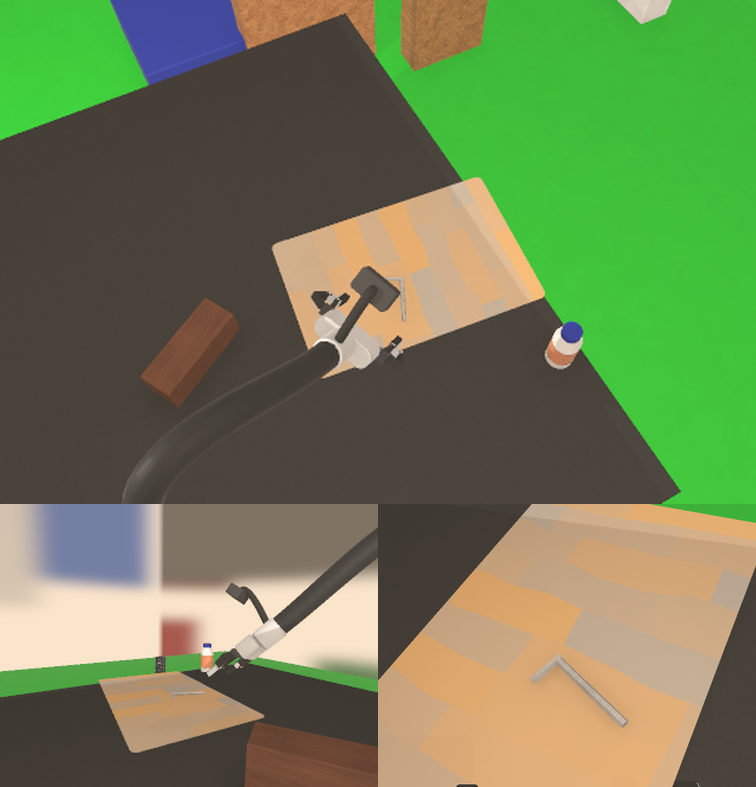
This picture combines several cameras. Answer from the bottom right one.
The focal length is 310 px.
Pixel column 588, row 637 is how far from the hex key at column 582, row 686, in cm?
4.9
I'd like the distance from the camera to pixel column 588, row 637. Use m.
0.273
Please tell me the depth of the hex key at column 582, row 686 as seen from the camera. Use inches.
9.6
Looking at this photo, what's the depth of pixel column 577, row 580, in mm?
309
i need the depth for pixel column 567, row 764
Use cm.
22.3
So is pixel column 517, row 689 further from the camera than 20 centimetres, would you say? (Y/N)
Y
